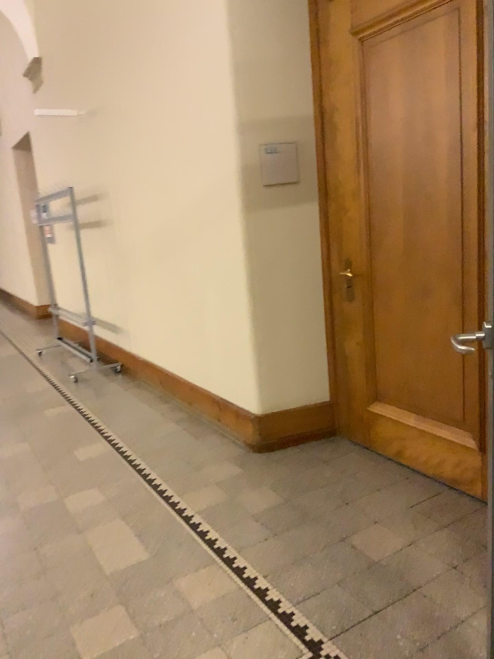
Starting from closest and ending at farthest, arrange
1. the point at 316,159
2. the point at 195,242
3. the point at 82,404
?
the point at 316,159 → the point at 195,242 → the point at 82,404

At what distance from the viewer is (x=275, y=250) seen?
10.2 ft

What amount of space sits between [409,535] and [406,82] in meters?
1.96

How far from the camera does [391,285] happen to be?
275 centimetres

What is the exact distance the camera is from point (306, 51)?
296 centimetres

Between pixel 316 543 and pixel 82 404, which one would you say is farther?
pixel 82 404

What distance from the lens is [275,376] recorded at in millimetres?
3213

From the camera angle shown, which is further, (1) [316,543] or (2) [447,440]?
(2) [447,440]

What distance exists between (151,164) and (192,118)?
681 millimetres

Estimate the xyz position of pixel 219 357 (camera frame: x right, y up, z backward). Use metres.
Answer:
(-0.17, -0.22, -3.45)

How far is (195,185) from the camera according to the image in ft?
11.0

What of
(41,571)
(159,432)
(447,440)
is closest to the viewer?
(41,571)

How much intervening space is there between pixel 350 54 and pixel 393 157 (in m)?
0.58

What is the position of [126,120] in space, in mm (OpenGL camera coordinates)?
(-900, 1511, -4113)

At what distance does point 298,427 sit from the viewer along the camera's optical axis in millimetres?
3266

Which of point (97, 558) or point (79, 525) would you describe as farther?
point (79, 525)

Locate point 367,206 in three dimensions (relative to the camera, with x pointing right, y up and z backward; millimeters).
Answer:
(622, 593, -2793)

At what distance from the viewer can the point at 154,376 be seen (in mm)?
4543

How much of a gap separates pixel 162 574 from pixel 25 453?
1.72 m

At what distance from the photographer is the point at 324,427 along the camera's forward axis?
3332 mm

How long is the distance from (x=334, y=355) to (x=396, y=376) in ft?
1.68

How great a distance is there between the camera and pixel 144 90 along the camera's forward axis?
3746mm

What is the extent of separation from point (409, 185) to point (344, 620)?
1.82 meters
